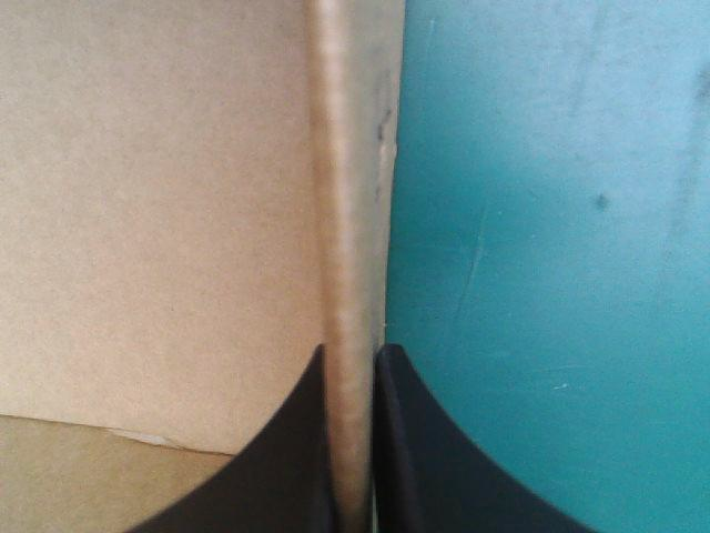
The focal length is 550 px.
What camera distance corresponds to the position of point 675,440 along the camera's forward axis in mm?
174

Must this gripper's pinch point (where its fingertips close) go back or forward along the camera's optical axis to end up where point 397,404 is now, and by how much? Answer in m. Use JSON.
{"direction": "back", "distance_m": 0.030}

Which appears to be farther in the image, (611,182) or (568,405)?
(568,405)

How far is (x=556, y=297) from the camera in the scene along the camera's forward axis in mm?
164

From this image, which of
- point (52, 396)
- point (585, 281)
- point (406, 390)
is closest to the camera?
point (406, 390)

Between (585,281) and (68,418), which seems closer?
(585,281)

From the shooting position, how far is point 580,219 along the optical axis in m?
0.156

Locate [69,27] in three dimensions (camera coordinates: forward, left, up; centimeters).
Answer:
(16.0, 8.2, 6.2)

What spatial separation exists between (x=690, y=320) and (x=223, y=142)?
0.478 feet

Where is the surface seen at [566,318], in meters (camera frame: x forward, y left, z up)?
(0.166, -0.064, -0.023)

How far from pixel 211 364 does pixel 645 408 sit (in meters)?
0.140

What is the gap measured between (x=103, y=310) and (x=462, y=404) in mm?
125

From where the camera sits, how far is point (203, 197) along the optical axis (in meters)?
0.169

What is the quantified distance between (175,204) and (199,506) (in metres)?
0.122

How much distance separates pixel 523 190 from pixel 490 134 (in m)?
0.018

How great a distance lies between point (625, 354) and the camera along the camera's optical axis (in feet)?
0.548

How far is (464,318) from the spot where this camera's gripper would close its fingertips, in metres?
0.060

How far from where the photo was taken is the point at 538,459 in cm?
18.4

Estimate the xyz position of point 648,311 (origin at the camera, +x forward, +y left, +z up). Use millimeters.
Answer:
(161, -86, -21)

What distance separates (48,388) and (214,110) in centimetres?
12.5

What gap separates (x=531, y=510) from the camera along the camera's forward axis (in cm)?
6.4

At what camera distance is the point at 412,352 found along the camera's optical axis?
17.8cm

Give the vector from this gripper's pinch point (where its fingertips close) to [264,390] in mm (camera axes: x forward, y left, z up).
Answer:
(66, 32, -19)

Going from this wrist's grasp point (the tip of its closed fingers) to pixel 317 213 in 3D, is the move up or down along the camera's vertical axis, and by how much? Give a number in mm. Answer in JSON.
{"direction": "up", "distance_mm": 40}

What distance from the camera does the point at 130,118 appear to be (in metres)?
0.165

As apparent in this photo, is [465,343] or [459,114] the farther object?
[465,343]

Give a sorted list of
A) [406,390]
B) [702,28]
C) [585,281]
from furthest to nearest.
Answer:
[585,281] → [702,28] → [406,390]
